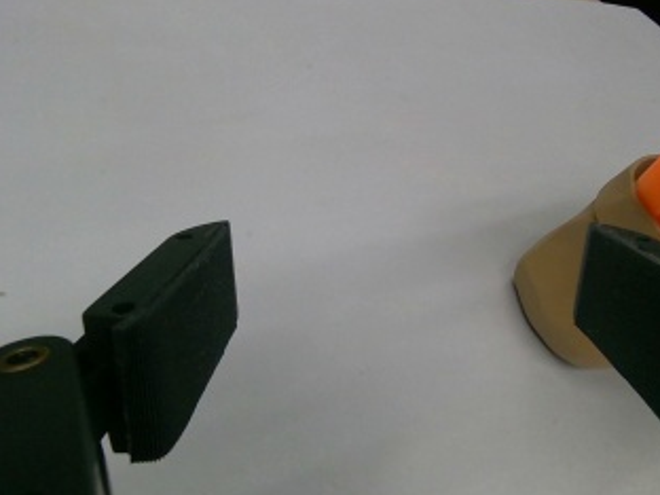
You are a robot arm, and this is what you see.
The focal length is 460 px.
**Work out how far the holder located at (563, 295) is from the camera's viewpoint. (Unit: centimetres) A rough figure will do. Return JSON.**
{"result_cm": 19}

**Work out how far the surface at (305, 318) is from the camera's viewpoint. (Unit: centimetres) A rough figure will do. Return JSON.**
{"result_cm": 19}

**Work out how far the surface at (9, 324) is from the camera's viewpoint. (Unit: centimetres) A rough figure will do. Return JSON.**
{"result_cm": 17}

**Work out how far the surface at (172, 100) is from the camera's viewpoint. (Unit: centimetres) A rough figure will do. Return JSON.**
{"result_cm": 25}

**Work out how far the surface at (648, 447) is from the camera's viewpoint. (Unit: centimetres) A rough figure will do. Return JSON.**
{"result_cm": 19}

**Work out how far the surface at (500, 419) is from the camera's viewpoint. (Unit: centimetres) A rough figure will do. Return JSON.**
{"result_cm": 19}

